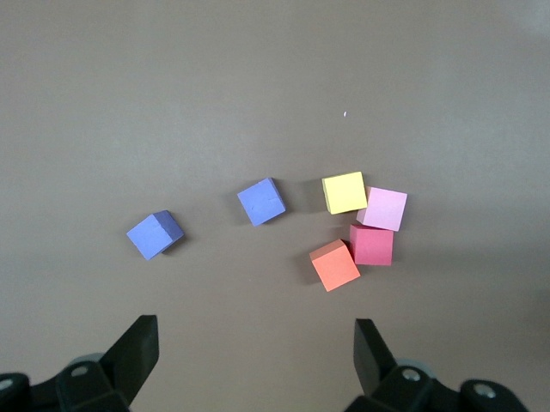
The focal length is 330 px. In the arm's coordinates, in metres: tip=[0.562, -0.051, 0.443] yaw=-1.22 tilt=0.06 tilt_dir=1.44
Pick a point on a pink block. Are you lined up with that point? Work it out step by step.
Pink block: at (382, 214)
Where the gripper would land: (284, 228)
Error right in the image ~ 0.162 m
Error up in the image ~ 0.028 m
Image right, in the arm's axes = (cos(yaw), sin(yaw)) = (cos(-1.22), sin(-1.22)) = (0.344, -0.939)
Image up, in the arm's axes = (-sin(yaw), cos(yaw)) = (0.939, 0.344)
Move = error right * image right + error up * image up = 0.162 * (0.344, -0.939) + 0.028 * (0.939, 0.344) = (0.082, -0.142) m
New position = tip + move = (0.562, -0.051) + (0.082, -0.142) = (0.644, -0.193) m
Length of the move = sqrt(0.082**2 + (-0.142)**2) = 0.164 m
Lined up (within 0.02 m)? 0.164 >= 0.02, so no
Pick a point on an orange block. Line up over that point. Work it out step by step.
Orange block: at (333, 261)
Where the gripper would land: (284, 228)
Error right in the image ~ 0.082 m
Error up in the image ~ -0.050 m
Image right, in the arm's axes = (cos(yaw), sin(yaw)) = (cos(-1.22), sin(-1.22)) = (0.344, -0.939)
Image up, in the arm's axes = (-sin(yaw), cos(yaw)) = (0.939, 0.344)
Move = error right * image right + error up * image up = 0.082 * (0.344, -0.939) + (-0.050) * (0.939, 0.344) = (-0.019, -0.094) m
New position = tip + move = (0.562, -0.051) + (-0.019, -0.094) = (0.543, -0.145) m
Length of the move = sqrt((-0.019)**2 + (-0.094)**2) = 0.096 m
Already lined up (within 0.02 m)? 0.096 >= 0.02, so no
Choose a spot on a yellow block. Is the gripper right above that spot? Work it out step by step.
Yellow block: at (345, 189)
Where the gripper would land: (284, 228)
Error right in the image ~ 0.101 m
Error up in the image ~ 0.070 m
Image right, in the arm's axes = (cos(yaw), sin(yaw)) = (cos(-1.22), sin(-1.22)) = (0.344, -0.939)
Image up, in the arm's axes = (-sin(yaw), cos(yaw)) = (0.939, 0.344)
Move = error right * image right + error up * image up = 0.101 * (0.344, -0.939) + 0.070 * (0.939, 0.344) = (0.100, -0.071) m
New position = tip + move = (0.562, -0.051) + (0.100, -0.071) = (0.662, -0.122) m
Length of the move = sqrt(0.100**2 + (-0.071)**2) = 0.123 m
Lined up (within 0.02 m)? 0.123 >= 0.02, so no
